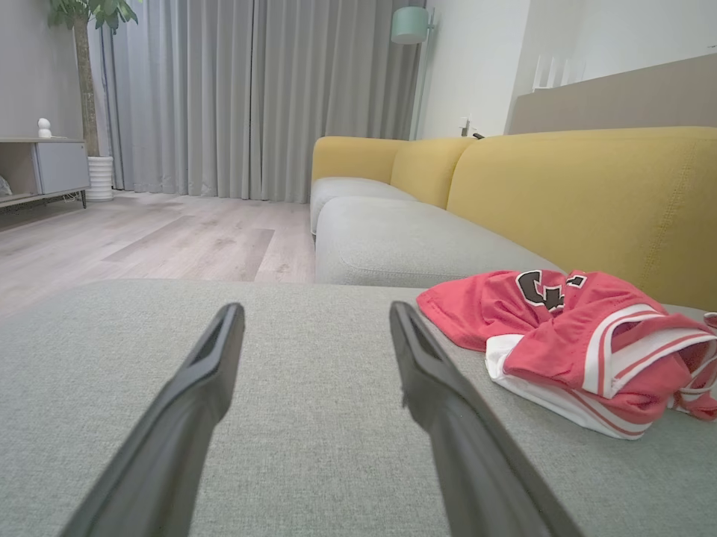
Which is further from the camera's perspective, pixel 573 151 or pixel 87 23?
pixel 87 23

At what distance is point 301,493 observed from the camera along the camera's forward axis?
0.205 meters

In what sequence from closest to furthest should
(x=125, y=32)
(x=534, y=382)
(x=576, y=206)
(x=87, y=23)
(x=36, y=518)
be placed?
(x=36, y=518), (x=534, y=382), (x=576, y=206), (x=87, y=23), (x=125, y=32)

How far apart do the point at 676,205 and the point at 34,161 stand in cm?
295.4

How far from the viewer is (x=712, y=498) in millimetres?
245

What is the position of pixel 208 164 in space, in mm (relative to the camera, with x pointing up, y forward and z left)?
(1074, 3635, 1535)

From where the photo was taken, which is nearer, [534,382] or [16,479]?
[16,479]

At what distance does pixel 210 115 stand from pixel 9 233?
87.29 inches

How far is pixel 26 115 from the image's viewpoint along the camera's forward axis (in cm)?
232.1

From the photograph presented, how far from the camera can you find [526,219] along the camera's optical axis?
1.184m

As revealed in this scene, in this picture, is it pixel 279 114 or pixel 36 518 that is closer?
pixel 36 518

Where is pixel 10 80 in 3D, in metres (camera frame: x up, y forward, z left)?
(1.280, 2.157, 2.328)

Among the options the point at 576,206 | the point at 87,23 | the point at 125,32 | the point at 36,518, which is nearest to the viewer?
the point at 36,518

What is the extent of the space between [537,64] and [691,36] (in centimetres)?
63.9

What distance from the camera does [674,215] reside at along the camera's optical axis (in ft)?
2.491

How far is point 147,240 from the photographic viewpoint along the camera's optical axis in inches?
76.66

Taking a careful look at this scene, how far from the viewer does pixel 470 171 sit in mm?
1644

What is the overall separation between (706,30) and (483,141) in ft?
2.507

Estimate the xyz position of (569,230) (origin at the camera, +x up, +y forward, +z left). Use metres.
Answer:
(0.097, 0.993, -0.534)

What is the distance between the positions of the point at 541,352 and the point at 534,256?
76.8 centimetres

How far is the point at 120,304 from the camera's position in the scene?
39.6cm

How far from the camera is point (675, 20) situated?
140.7 centimetres

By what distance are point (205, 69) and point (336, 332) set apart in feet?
12.777
